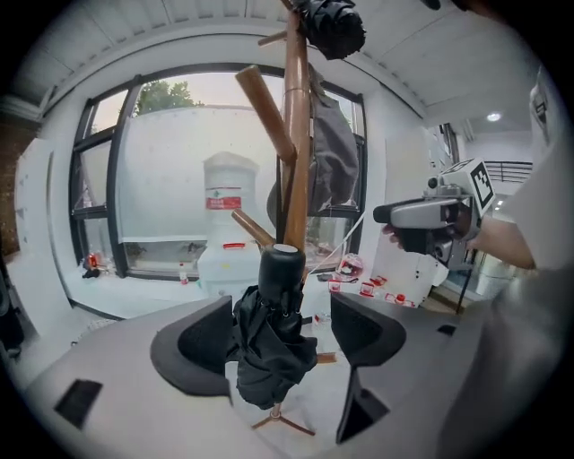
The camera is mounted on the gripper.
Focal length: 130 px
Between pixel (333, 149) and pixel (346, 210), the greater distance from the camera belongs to pixel (346, 210).
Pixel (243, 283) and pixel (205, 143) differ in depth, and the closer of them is pixel (243, 283).
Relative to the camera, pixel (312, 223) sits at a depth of 152.4 centimeters.
